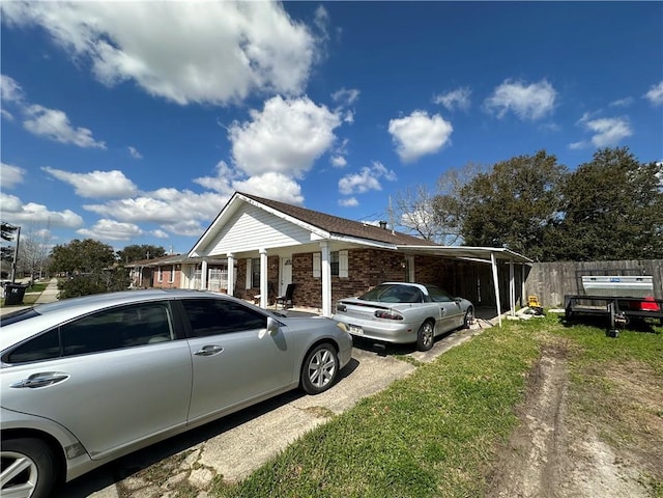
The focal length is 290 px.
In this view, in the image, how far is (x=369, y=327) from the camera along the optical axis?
19.1ft

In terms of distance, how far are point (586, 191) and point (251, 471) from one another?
1074 inches

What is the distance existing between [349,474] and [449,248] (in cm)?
752

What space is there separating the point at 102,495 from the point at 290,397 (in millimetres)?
2094

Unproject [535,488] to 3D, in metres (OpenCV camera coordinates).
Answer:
(1.70, 2.00, 2.44)

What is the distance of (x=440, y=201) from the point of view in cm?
2875

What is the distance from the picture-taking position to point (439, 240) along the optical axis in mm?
29156

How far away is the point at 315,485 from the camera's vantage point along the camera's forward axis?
2.34 meters

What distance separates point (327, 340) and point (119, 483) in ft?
8.47

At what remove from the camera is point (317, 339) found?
404 cm

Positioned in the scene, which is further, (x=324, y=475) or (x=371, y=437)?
(x=371, y=437)

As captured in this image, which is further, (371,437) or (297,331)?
(297,331)

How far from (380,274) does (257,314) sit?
7.33 meters

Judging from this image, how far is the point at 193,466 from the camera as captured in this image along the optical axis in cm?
264

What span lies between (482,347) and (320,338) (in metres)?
4.27

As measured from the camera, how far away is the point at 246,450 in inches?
112

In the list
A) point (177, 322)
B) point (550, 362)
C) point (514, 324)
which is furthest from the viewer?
point (514, 324)

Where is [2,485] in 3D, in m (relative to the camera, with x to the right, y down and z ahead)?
(-2.10, 1.51, 1.86)

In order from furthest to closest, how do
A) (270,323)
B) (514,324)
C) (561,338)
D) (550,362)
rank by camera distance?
1. (514,324)
2. (561,338)
3. (550,362)
4. (270,323)

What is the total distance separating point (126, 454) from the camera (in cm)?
262

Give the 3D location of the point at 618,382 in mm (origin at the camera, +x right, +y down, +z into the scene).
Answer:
(4567, 2115, 4629)

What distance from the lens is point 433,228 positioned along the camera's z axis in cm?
2953

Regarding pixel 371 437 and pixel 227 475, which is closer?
pixel 227 475
